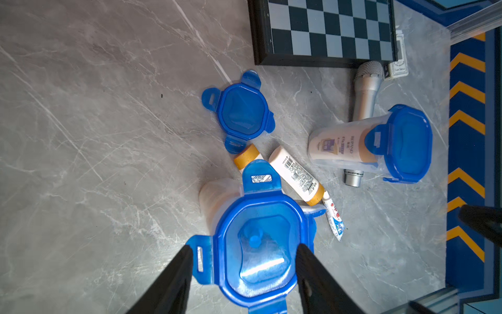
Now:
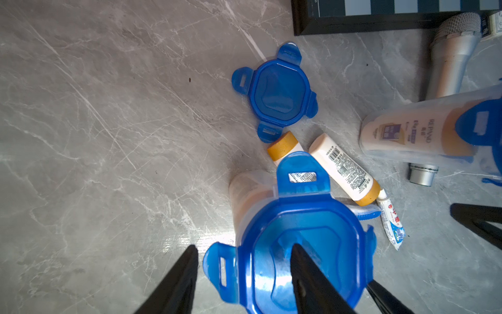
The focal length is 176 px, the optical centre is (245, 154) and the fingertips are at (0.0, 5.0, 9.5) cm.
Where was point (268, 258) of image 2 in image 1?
[237, 243]
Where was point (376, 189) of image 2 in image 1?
[321, 191]
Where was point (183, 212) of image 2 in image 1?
[153, 222]
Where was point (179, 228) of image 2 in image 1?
[148, 238]
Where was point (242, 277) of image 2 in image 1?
[216, 260]
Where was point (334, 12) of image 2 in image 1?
[285, 51]
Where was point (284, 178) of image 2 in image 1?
[248, 180]
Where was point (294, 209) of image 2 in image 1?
[255, 203]
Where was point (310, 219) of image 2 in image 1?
[267, 210]
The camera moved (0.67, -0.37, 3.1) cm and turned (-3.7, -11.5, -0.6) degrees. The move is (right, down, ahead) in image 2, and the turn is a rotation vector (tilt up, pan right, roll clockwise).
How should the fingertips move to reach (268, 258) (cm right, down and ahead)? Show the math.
In image 1: (237, 243)
Lens distortion: small
With the camera's turn undone = (237, 243) rotated by (3.7, 11.5, 0.6) degrees = (271, 230)
Parallax in y = 230 - 258 = -28 px
Pixels from centre = 230 - 154 = 76 px
Depth = (focal length · move down - pixels from centre · move ahead) / parallax = (176 · (-0.37) - 76 · 3.1) / (-28) = (-65.12 - 235.6) / (-28) = -300.72 / (-28) = 10.7 cm
Right of the camera ≈ 1.4 cm
Down from the camera ≈ 5.9 cm
Offset = (right, down, depth) - fingertips = (1.4, 5.9, 10.7) - (0.0, 5.0, 9.5) = (1.4, 0.9, 1.2) cm
Between the fingers? maybe
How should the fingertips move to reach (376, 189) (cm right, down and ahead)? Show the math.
In image 1: (321, 191)
Lens distortion: small
With the camera's turn undone = (321, 191) rotated by (3.7, 11.5, 0.6) degrees = (366, 184)
Parallax in x = 366 - 376 = -10 px
Pixels from centre = 366 - 245 = 121 px
Depth = (focal length · move right - pixels from centre · move ahead) / parallax = (176 · 0.67 - 121 · 3.1) / (-10) = (117.92 - 375.1) / (-10) = -257.18 / (-10) = 25.7 cm
Right of the camera ≈ 19.2 cm
Down from the camera ≈ 4.8 cm
Offset = (right, down, depth) - fingertips = (19.2, 4.8, 25.7) - (0.0, 5.0, 9.5) = (19.2, -0.2, 16.2) cm
Between the fingers? no
